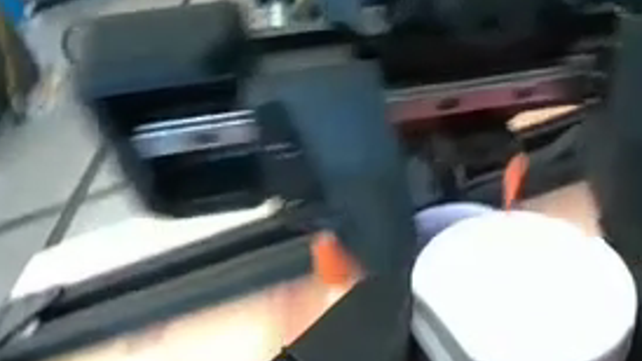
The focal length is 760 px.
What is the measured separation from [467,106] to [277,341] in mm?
384

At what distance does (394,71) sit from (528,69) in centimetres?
3.4

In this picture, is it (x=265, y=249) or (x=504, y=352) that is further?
(x=265, y=249)

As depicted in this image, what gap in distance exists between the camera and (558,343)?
8.0 cm

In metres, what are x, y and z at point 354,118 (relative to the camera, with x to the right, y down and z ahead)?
(0.008, -0.013, 0.162)

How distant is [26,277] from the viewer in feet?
2.47

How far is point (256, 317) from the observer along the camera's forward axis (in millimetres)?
576

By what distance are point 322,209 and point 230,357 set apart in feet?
1.28

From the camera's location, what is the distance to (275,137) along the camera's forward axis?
17.3 centimetres

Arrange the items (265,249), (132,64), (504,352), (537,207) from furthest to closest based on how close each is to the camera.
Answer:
(265,249), (537,207), (132,64), (504,352)

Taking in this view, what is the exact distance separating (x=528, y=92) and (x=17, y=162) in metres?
3.98

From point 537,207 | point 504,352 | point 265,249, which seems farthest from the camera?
point 265,249

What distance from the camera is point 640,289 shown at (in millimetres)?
90

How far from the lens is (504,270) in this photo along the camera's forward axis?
0.09 metres

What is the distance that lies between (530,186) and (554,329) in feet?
1.62

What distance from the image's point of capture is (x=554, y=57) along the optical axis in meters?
0.18

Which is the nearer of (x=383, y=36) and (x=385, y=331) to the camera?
(x=385, y=331)

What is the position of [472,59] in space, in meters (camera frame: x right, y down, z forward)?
(0.037, -0.029, 0.182)

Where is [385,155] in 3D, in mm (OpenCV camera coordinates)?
(14, -5, 162)

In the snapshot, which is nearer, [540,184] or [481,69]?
[481,69]

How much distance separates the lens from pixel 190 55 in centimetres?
16.8

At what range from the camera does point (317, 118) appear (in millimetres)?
163

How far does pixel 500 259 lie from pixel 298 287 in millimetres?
503
